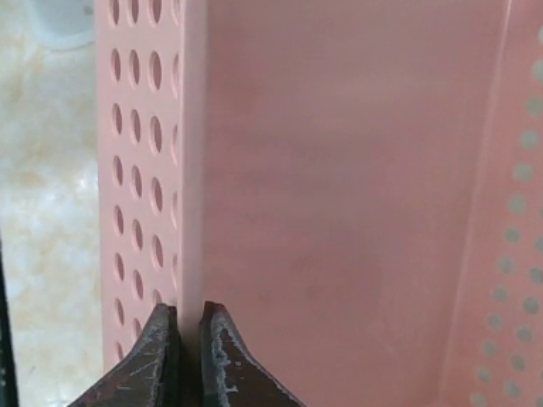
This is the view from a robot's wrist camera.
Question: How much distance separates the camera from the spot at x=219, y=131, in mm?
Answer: roughly 206 mm

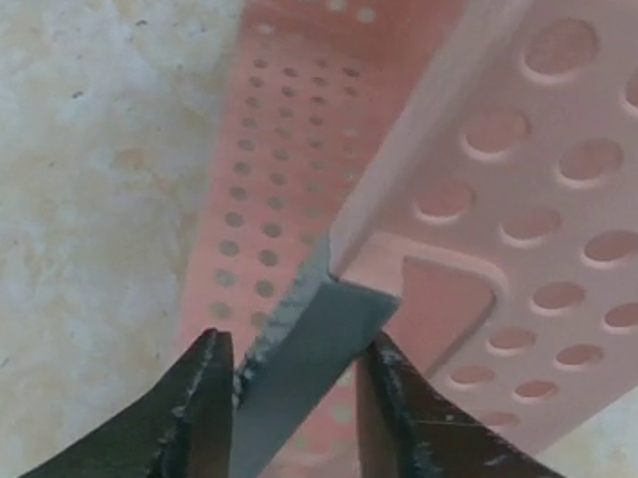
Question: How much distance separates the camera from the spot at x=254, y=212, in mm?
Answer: roughly 308 mm

